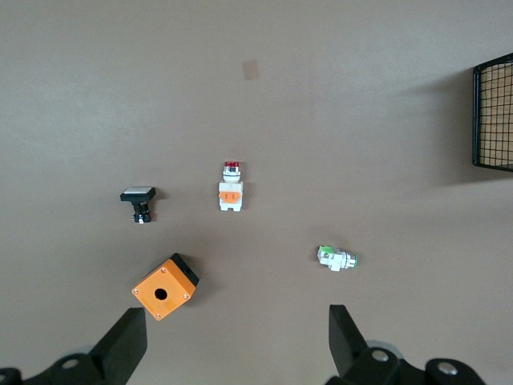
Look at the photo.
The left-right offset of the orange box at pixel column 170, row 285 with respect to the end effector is 14 centimeters left.
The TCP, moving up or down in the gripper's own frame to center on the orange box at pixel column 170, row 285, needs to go 12 centimeters down.
